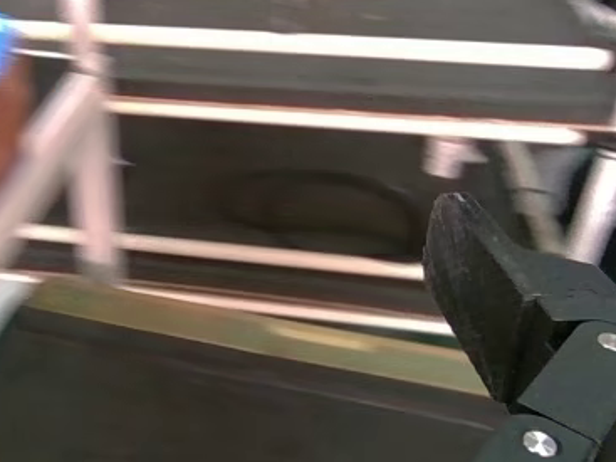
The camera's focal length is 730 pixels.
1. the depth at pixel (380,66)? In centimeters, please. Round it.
109
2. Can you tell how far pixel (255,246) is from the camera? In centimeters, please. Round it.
145
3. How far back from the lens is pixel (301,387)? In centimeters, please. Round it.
59
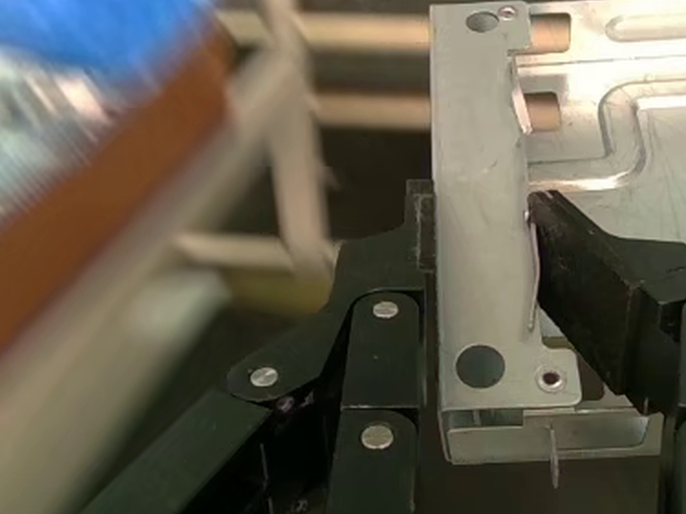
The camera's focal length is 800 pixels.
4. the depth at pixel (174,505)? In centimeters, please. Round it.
9
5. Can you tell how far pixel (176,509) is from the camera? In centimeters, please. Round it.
9
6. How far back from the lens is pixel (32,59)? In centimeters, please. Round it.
51
